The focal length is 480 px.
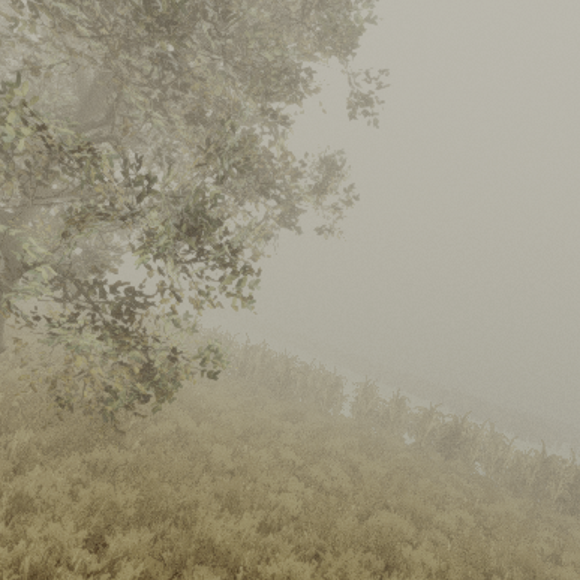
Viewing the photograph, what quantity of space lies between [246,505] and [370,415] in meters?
11.8

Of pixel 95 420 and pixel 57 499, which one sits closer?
pixel 57 499

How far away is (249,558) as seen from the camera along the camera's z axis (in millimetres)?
5742

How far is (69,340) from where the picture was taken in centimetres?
690

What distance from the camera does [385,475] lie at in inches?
452

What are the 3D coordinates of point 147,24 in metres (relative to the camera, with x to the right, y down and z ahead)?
(-1.49, -2.88, 5.48)

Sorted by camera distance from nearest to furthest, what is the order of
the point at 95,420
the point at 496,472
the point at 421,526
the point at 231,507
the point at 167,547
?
1. the point at 167,547
2. the point at 231,507
3. the point at 95,420
4. the point at 421,526
5. the point at 496,472

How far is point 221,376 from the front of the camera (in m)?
17.8

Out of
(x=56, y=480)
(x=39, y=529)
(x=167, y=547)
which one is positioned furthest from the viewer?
(x=56, y=480)

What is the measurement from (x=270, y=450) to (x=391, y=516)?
345 centimetres

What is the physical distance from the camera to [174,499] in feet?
23.0

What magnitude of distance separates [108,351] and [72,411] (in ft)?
4.79

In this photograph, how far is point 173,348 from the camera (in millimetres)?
8089

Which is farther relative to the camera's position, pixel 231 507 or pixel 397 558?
pixel 231 507

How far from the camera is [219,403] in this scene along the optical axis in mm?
13200

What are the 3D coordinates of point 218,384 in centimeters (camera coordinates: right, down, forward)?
(-209, 296, 1557)

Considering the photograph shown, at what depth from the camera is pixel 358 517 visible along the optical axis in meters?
8.62

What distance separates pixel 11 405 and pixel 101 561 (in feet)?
13.4

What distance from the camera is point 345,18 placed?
691 centimetres

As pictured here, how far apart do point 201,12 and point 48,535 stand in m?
6.56
